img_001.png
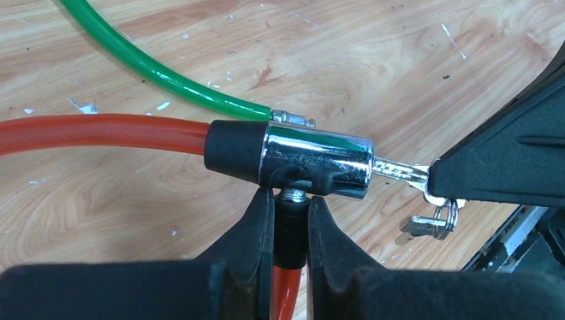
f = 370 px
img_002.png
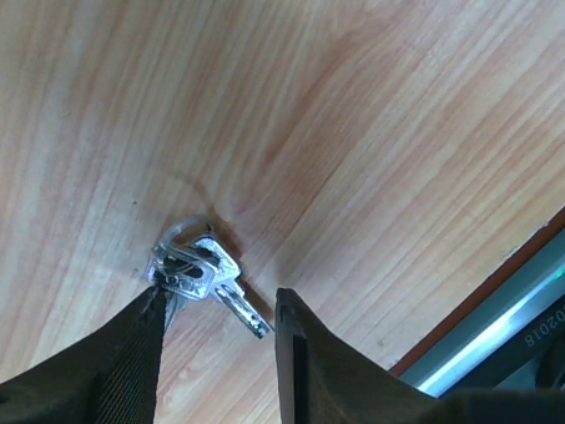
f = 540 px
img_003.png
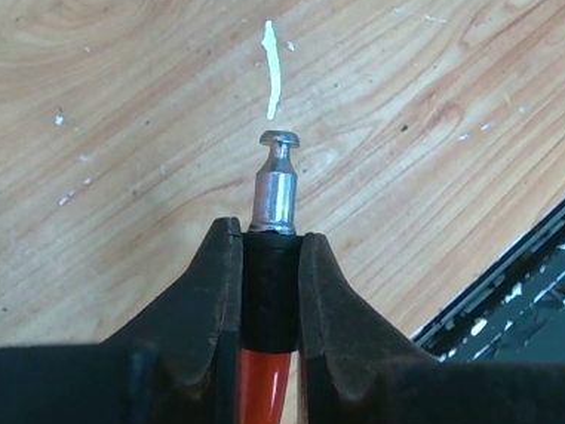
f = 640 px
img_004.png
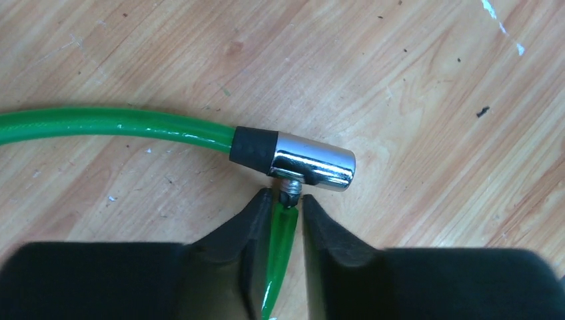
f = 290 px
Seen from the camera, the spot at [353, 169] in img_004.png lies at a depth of 5.3 in.
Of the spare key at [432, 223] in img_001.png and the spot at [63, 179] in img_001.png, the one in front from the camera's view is the spare key at [432, 223] in img_001.png.
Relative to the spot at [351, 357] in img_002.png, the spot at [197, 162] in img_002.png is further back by 1.3 in.
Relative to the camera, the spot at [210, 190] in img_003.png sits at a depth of 8.6 in.
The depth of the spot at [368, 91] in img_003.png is 9.0 in.
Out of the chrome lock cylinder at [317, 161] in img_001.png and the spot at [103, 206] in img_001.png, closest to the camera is the chrome lock cylinder at [317, 161] in img_001.png.
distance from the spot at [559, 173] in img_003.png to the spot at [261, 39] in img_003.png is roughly 5.1 in
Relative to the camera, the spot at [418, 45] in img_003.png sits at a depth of 9.2 in.
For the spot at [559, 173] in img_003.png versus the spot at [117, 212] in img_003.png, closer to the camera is the spot at [117, 212] in img_003.png.
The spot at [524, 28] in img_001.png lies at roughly 16.7 in from the camera.
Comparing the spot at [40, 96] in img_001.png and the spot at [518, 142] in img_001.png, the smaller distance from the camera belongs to the spot at [518, 142] in img_001.png.
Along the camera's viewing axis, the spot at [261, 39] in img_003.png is 8.6 in out.
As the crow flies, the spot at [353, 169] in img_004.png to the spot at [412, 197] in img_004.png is 2.2 in.
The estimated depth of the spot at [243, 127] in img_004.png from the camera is 5.2 in.
